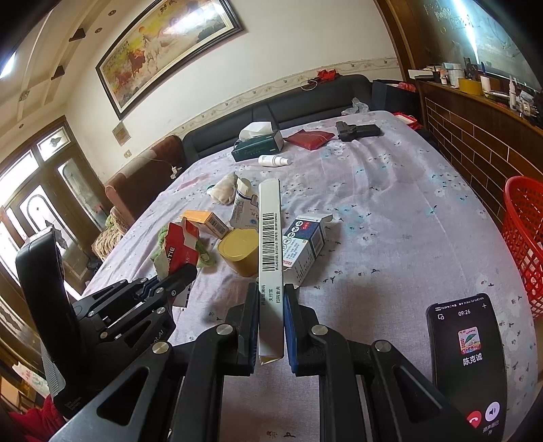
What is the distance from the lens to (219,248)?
27.4 cm

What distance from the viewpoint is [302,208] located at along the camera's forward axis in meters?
0.320

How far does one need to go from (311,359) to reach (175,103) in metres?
2.387

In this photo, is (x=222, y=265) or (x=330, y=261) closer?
(x=330, y=261)

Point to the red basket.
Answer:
(523, 245)

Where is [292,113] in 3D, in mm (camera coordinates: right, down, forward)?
(184, -917, 1378)

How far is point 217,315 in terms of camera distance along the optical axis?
231mm

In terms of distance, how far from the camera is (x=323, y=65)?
4.041 ft

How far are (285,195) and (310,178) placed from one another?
62mm

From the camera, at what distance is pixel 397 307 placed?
0.157 meters

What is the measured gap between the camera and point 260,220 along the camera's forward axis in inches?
5.05

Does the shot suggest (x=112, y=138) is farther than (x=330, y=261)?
Yes

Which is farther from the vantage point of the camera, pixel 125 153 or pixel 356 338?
pixel 125 153

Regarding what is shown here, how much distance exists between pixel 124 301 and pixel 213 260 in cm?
16.7

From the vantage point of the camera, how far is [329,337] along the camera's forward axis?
0.074 metres

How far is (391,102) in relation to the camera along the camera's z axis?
3.019ft

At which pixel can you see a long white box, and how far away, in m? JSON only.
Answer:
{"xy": [270, 245], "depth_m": 0.122}

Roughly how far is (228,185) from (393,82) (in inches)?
56.36

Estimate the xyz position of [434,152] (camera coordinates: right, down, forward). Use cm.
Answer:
(32.8, -16.2, 29.0)
